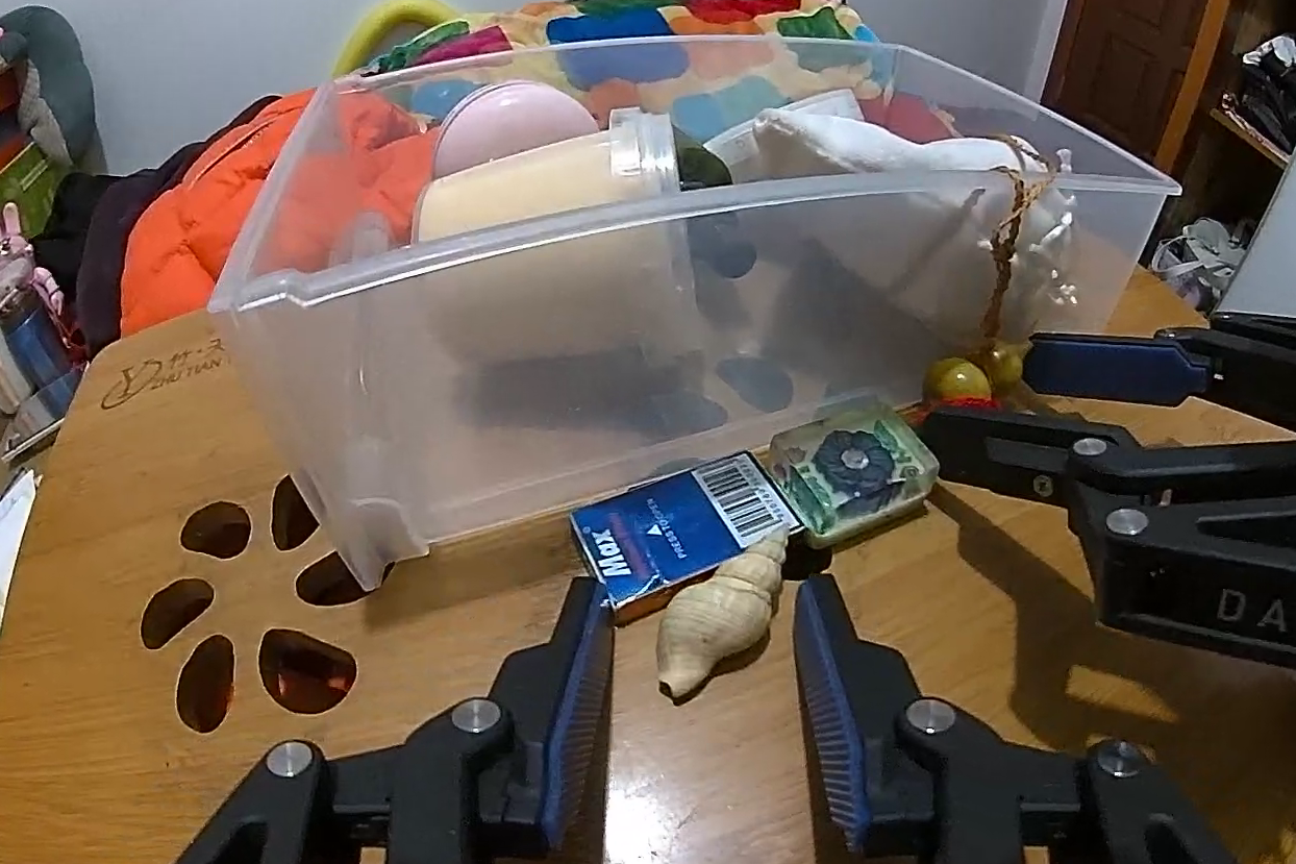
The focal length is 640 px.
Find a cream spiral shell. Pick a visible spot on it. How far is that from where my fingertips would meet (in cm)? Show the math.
Where the fingertips would meet: pixel (706, 599), depth ≈ 13.1 cm
Cream spiral shell: pixel (723, 614), depth ≈ 11.8 cm
Forward = object depth - fingertip depth = 11.8 - 13.1 = -1.3 cm
Right of the fingertips ≈ 0.3 cm
Down from the fingertips ≈ 0.0 cm
Straight-line distance = sqrt(forward^2 + right^2 + down^2) = sqrt((-1.3)^2 + 0.3^2 + 0.0^2) = 1.3 cm
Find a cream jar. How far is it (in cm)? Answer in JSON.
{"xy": [539, 196], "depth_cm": 13.8}
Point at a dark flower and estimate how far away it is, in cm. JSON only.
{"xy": [852, 467], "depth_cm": 14.6}
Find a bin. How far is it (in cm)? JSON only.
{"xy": [499, 386], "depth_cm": 11.0}
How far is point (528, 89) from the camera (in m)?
0.193
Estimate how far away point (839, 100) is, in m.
0.221
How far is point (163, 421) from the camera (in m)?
0.160
